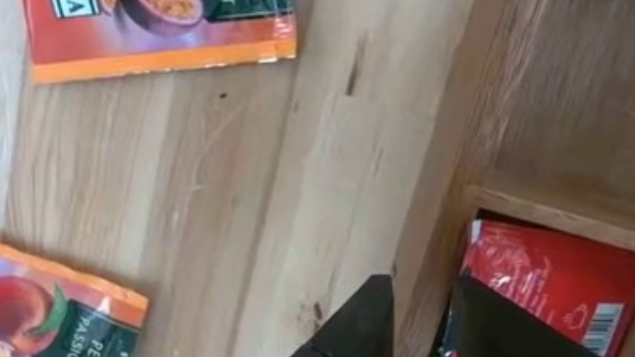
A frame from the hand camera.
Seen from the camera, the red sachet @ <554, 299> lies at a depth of 121 mm.
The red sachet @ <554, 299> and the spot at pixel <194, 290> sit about 109 mm from each other.
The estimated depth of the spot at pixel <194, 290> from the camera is 177 mm.
